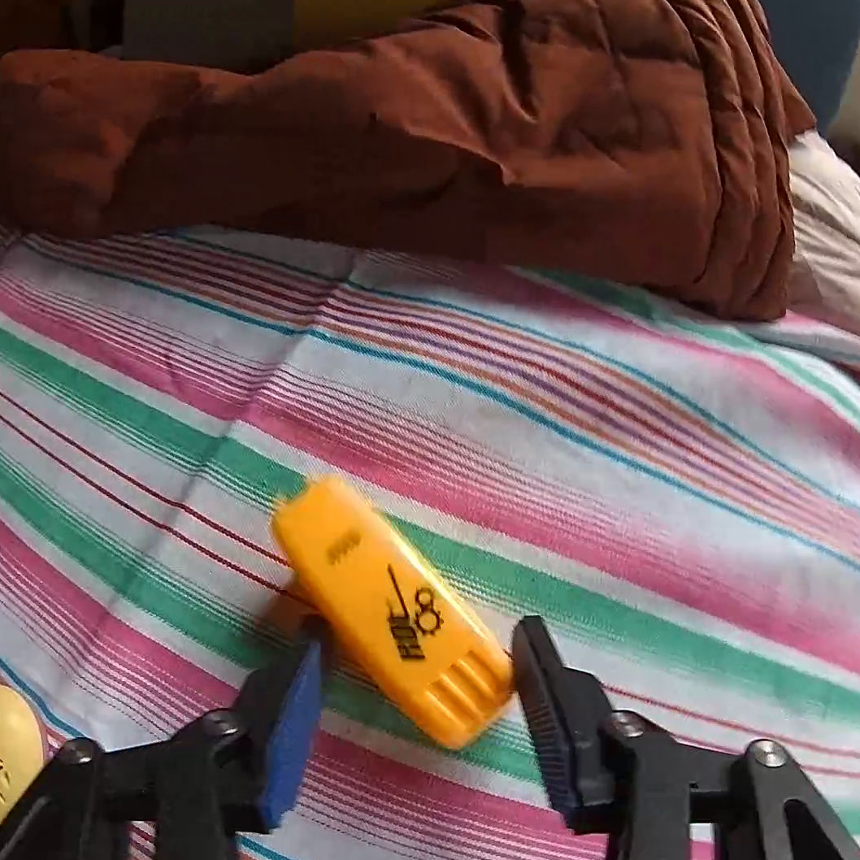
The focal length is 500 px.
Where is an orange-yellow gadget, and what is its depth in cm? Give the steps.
Location: (421, 644)
Endpoints: (346, 650), (433, 570)
Size in pixels = √((433 − 346)² + (650 − 570)²) = 118 px
Real size ≈ 2.6 cm
Distance from the camera = focal length × real size / size in pixels = 500 × 2.6 / 118 = 11.0 cm
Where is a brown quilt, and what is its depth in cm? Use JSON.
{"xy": [606, 115], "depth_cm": 15.5}
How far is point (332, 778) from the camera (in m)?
0.11
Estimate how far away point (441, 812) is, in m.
0.11
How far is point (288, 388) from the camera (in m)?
0.15
